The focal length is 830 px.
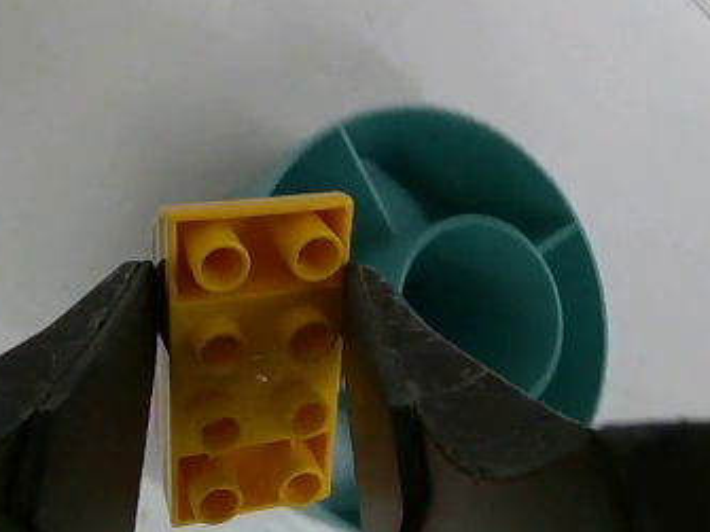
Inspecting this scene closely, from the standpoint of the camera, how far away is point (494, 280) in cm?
29.1

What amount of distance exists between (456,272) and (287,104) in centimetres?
12.3

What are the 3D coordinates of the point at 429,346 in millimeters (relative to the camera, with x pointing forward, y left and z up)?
(105, -9, -10)

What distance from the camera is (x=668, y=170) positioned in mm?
480

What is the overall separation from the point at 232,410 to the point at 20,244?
196 millimetres

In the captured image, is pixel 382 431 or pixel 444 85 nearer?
pixel 382 431

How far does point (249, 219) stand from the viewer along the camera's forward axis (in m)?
0.139

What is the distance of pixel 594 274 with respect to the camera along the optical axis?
1.047ft

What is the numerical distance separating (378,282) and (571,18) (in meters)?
0.373

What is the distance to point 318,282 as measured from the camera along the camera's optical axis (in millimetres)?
146

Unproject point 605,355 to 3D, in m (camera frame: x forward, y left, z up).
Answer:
(0.317, -0.091, -0.032)

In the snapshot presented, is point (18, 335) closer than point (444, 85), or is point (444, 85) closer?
point (18, 335)

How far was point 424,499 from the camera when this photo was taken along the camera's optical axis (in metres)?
0.069

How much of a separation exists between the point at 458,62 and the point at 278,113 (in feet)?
0.350

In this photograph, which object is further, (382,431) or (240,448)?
(240,448)

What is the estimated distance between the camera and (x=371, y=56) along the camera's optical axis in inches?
15.56

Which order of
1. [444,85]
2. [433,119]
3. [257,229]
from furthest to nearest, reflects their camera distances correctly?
[444,85] > [433,119] > [257,229]

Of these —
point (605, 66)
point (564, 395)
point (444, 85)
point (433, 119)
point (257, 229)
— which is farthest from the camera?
point (605, 66)

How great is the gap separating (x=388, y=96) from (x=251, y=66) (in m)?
0.071

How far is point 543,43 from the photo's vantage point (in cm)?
44.8

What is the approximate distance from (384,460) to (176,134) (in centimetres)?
27.6

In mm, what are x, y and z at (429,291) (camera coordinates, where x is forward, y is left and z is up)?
(317, -27, -9)

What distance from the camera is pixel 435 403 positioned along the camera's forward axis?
0.087 meters
